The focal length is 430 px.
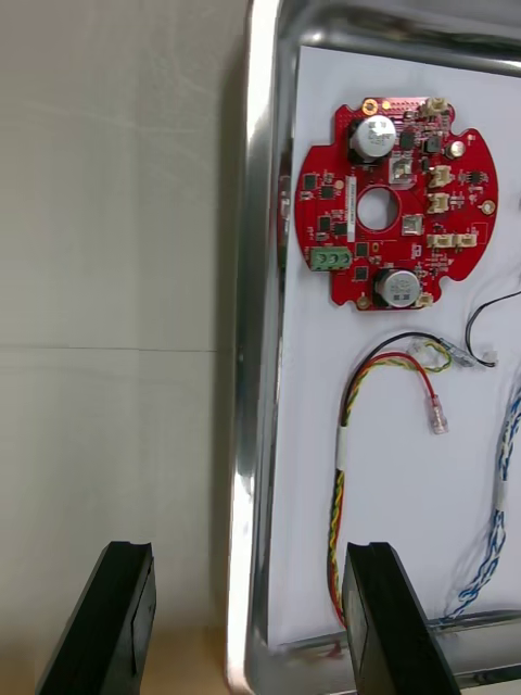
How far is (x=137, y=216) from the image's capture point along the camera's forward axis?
181 mm

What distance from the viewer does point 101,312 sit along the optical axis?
0.609 ft

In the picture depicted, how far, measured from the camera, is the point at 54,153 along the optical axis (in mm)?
168

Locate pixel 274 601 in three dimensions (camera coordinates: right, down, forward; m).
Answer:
(0.013, 0.143, 0.240)

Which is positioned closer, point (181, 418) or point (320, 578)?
point (181, 418)

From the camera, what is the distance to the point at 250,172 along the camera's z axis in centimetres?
18.1

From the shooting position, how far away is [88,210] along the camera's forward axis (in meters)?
0.175

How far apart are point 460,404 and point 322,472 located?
0.280 feet

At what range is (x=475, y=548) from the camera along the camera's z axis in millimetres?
261

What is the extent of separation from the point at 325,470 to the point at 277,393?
52 mm

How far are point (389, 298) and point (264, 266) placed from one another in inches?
2.30

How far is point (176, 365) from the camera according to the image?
19.9cm

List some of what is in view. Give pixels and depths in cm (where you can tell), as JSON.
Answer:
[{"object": "thin black cable", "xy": [469, 328]}, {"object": "round red circuit board", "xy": [391, 206], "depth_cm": 20.1}]

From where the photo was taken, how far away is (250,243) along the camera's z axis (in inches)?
7.37

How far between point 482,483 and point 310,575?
0.373 feet

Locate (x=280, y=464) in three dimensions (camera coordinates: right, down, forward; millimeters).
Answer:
(15, 60, 221)

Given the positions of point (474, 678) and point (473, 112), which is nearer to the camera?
point (473, 112)

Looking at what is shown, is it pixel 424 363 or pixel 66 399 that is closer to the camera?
pixel 66 399
